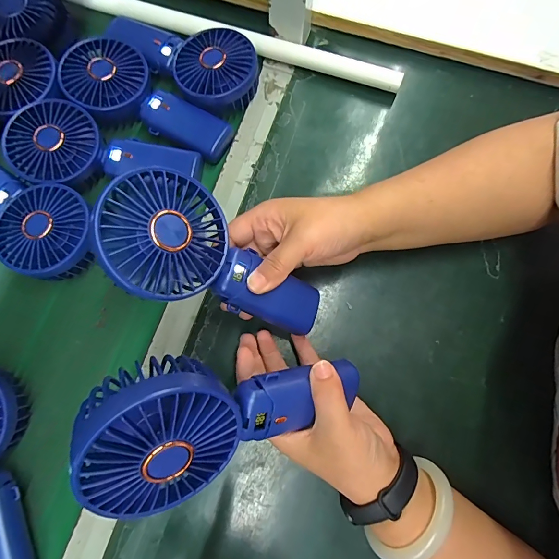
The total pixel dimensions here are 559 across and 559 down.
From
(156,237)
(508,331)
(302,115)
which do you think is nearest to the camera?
(156,237)

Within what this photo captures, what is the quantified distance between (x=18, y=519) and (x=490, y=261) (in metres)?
0.480

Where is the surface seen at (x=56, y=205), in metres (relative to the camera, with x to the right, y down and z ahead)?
(-0.205, -0.068, 0.336)

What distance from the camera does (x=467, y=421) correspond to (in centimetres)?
32.7

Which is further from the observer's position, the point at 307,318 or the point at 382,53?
the point at 382,53

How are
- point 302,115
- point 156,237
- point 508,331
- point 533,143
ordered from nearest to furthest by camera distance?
point 156,237
point 533,143
point 508,331
point 302,115

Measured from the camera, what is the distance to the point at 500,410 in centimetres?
32.8

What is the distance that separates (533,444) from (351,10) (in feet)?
2.362

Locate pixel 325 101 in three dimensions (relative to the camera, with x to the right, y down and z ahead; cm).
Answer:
(5.2, -19.8, 40.4)

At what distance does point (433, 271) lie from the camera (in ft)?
1.186

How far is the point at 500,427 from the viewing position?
32.3 cm

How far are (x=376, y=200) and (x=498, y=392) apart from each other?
0.211m

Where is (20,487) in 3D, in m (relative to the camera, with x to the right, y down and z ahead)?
(-0.220, 0.176, 0.310)

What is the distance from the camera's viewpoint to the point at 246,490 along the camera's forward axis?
30.9 cm

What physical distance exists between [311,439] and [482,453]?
0.576 feet

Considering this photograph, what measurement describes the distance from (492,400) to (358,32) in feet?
1.366

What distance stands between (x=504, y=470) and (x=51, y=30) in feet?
2.033

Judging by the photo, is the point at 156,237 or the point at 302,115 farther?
the point at 302,115

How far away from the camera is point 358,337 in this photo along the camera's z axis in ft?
1.129

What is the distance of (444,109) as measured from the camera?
0.408 m

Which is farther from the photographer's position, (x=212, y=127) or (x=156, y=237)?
(x=212, y=127)

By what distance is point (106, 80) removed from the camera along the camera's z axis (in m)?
0.370

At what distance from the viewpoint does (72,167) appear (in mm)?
348
